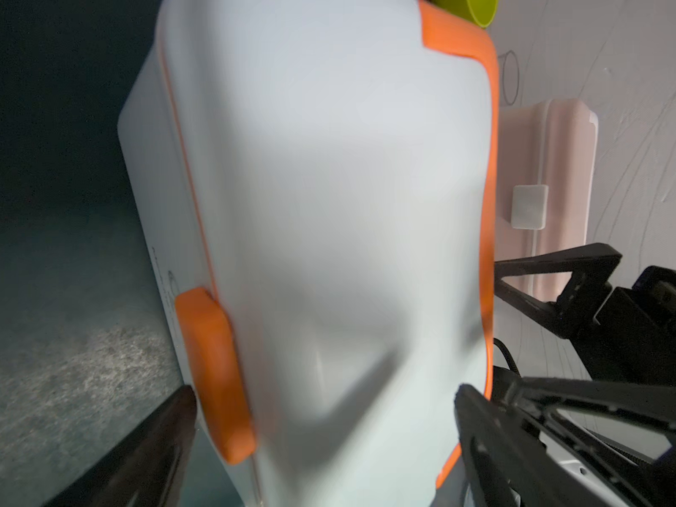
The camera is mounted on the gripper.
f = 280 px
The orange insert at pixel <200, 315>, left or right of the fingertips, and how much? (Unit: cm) 3.6 cm left
